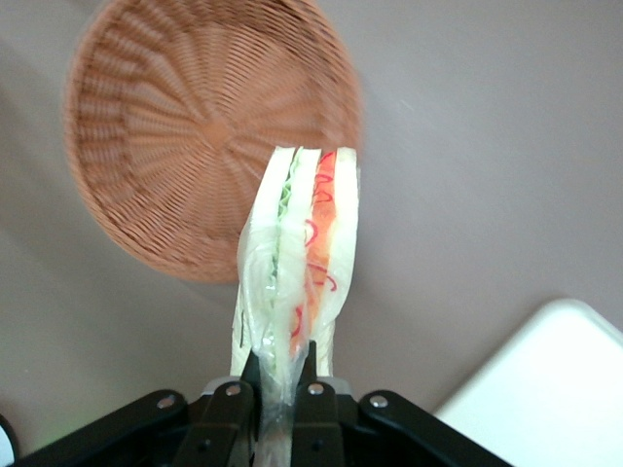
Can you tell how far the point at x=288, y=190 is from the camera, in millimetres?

187 mm

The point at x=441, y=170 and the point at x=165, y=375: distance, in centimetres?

39.3 cm

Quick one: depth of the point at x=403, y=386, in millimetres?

419 mm

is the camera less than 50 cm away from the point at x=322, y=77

yes

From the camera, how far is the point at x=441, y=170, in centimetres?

38.2 cm

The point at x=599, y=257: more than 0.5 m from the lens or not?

no

